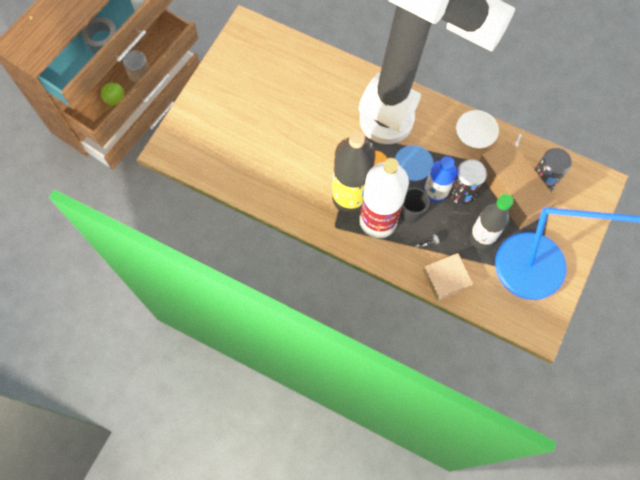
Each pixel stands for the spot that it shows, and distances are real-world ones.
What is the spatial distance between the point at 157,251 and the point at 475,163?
29.09 inches

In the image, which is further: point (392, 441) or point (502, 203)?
point (392, 441)

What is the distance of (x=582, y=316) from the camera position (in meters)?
2.58

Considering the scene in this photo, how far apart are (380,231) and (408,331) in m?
0.94

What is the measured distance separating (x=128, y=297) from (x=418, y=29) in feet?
5.09

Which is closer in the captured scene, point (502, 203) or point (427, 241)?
point (502, 203)

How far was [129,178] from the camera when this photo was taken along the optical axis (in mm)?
2744

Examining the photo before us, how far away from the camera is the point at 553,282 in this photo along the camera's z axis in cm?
168.1

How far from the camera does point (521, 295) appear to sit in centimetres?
167.3

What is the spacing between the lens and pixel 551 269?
1.69 m

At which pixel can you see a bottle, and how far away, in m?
(491,223), 1.587 m

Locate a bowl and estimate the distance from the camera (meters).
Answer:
[477, 129], 1.830 meters

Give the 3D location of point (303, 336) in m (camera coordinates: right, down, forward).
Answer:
(-0.035, 0.203, 1.527)

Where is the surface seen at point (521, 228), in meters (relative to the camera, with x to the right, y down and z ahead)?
(0.482, -0.028, 1.741)

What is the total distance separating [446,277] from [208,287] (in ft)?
1.77

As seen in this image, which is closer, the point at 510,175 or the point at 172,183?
the point at 510,175

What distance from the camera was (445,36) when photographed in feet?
9.73

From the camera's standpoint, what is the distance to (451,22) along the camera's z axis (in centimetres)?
152.6

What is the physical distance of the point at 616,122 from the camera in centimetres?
283.8
